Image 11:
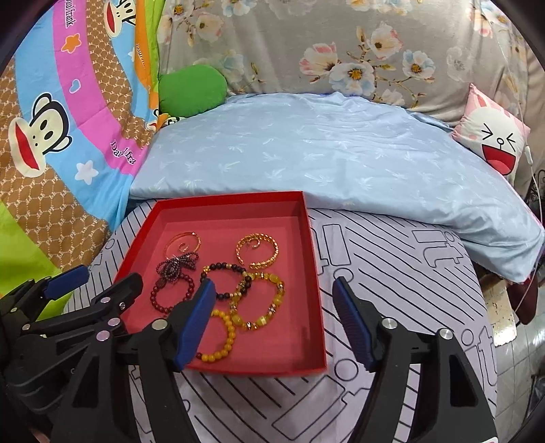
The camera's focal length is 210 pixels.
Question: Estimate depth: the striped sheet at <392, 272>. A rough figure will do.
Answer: 245 mm

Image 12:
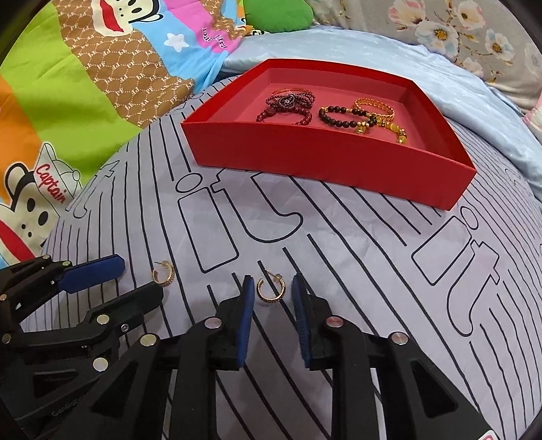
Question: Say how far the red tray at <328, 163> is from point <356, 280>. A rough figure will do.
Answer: 85 mm

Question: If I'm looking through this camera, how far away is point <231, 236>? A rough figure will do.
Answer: 149 mm

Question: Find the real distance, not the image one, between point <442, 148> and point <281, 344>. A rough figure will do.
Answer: 222 mm

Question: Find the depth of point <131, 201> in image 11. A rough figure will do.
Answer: 409 mm

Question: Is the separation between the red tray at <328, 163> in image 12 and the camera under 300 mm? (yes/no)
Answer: Yes

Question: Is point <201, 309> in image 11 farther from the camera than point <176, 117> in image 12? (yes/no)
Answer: No

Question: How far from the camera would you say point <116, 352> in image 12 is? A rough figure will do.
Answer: 63 mm

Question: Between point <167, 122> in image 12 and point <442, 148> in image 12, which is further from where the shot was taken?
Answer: Point <167, 122> in image 12

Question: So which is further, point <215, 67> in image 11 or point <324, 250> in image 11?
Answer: Point <215, 67> in image 11

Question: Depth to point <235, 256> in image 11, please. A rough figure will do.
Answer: 285 mm

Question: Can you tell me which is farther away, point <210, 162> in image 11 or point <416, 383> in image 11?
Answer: Point <210, 162> in image 11

